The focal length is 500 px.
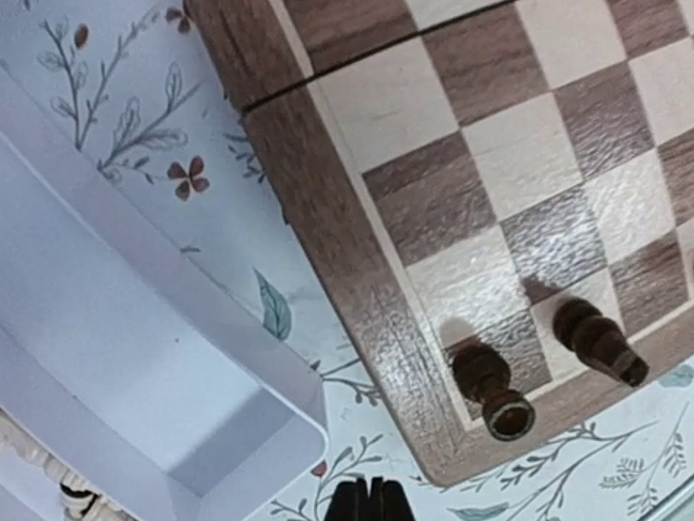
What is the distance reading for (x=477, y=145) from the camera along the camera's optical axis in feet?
0.440

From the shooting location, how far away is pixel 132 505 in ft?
0.508

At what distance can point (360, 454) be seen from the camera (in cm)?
18.6

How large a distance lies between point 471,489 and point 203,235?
0.493 ft

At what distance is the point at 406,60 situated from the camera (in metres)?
0.127

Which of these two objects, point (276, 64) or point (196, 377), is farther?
point (196, 377)

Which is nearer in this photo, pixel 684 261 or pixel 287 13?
pixel 287 13

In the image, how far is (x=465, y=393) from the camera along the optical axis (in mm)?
149

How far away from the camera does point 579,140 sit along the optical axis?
5.32 inches

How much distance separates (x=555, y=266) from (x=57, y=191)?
0.483ft

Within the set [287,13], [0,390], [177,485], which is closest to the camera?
[287,13]

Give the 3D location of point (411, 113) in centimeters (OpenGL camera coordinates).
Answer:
(1.7, 4.0, -13.1)

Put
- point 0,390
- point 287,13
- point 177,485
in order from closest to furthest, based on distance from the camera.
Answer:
1. point 287,13
2. point 0,390
3. point 177,485

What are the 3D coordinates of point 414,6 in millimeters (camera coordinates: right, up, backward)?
(18, 70, -124)

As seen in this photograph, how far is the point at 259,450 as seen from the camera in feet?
0.588

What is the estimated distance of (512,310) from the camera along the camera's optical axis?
5.80 inches

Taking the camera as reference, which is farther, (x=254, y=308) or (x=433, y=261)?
(x=254, y=308)

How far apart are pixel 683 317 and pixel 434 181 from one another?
109mm

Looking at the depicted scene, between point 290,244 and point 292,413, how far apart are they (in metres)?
0.064

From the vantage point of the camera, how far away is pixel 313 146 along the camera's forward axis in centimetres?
13.2

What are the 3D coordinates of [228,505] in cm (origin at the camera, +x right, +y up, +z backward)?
(-4.3, -8.9, -16.3)

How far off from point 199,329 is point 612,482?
20.2cm

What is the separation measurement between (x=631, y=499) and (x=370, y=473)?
14.1cm
